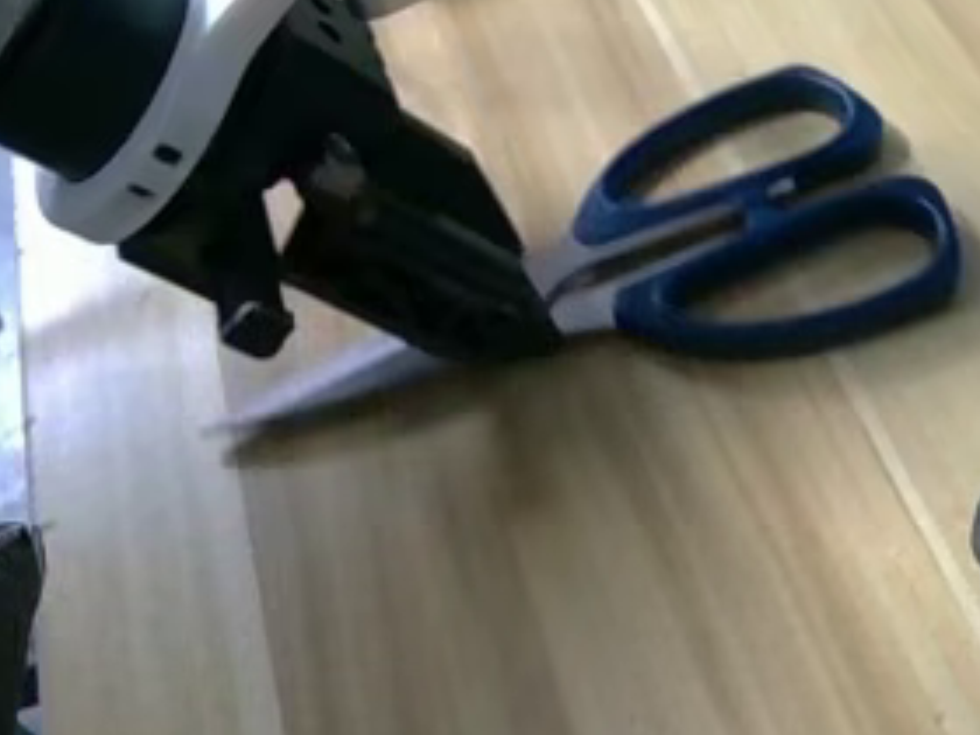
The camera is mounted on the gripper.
How much is the width of the blue-handled scissors (cm)? A rough figure will do.
=> 9
How far into the scene is the blue-handled scissors, counting from the camera (cm)? A rough figure will do.
=> 33
